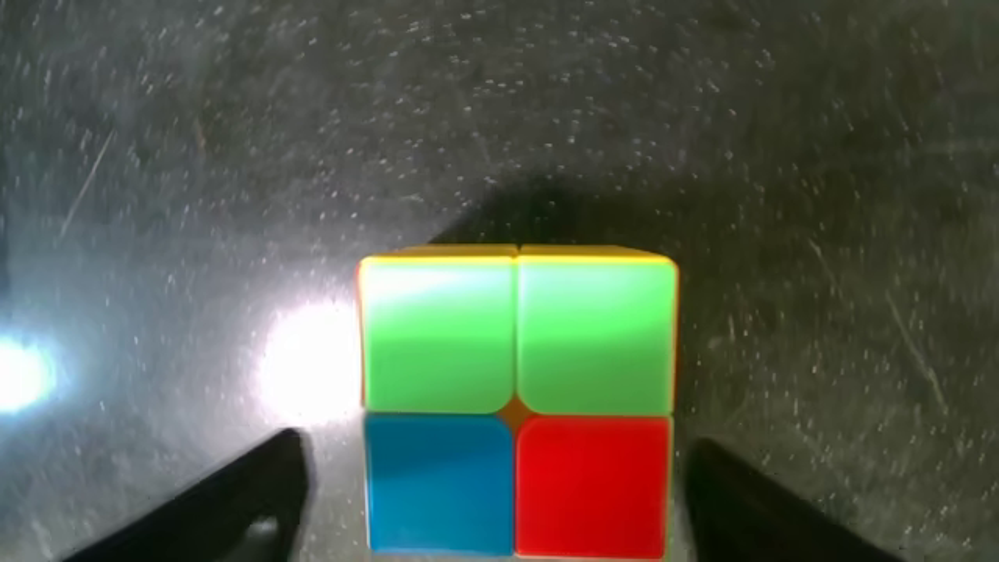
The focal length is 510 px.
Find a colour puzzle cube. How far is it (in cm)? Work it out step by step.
Pixel: (519, 336)
Edges: (363, 398), (671, 403)
Size in pixels = sqrt((671 - 363)^2 + (403 - 398)^2) = 308 px
Physical size: about 5.0 cm
Depth = focal length * physical size / size in pixels = 510 * 5.0 / 308 = 8.3 cm
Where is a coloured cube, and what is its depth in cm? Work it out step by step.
Pixel: (598, 291)
Edges: (517, 330), (673, 330)
Size in pixels = 673 - 517 = 156 px
Physical size: about 2.4 cm
Depth = focal length * physical size / size in pixels = 510 * 2.4 / 156 = 7.8 cm
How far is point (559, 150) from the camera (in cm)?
12.8
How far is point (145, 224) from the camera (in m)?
0.136
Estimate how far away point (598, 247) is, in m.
0.118
